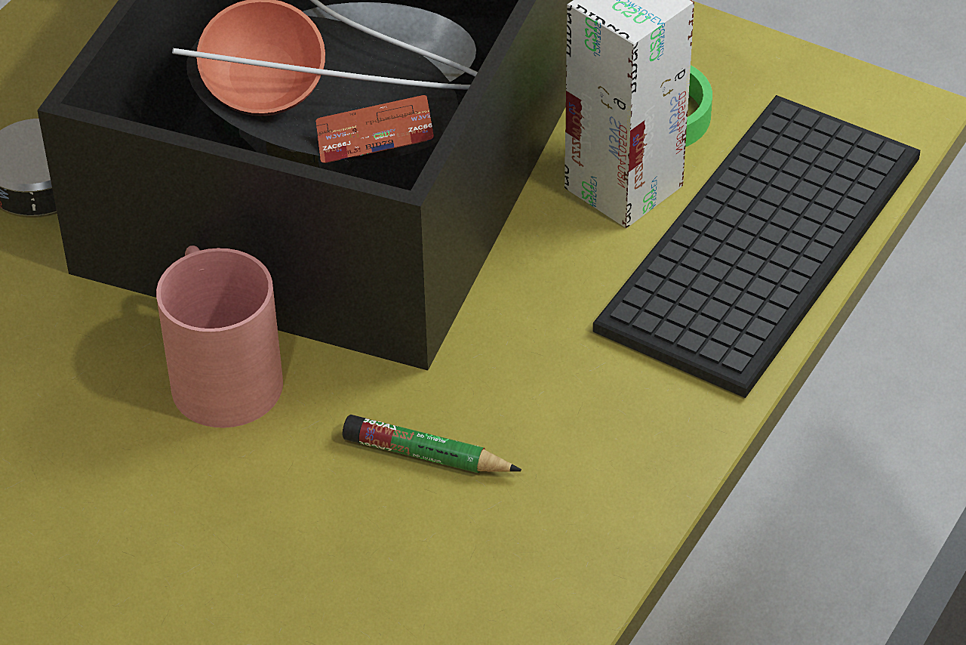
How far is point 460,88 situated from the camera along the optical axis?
1931mm

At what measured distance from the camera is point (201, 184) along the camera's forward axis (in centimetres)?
180.2

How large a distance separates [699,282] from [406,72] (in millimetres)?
300

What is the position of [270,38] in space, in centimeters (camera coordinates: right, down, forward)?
(-16.5, -22.0, 192.5)

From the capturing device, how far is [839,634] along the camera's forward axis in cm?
263.3

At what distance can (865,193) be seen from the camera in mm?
1957

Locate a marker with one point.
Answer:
(423,445)

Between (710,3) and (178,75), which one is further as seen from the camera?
(710,3)

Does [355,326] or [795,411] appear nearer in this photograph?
[355,326]

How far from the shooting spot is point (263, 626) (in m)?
1.697

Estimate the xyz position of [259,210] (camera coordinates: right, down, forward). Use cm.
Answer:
(-16.2, -8.1, 179.8)

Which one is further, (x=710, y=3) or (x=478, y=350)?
(x=710, y=3)

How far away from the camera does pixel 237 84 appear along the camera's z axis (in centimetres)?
191.2

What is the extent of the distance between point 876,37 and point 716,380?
156.2cm

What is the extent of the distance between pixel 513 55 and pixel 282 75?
18.5cm

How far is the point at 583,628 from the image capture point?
169.3 centimetres

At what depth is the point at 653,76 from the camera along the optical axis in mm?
1866

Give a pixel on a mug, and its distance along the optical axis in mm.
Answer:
(223, 358), 1768 mm

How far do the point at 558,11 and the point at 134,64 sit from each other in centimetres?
33.4
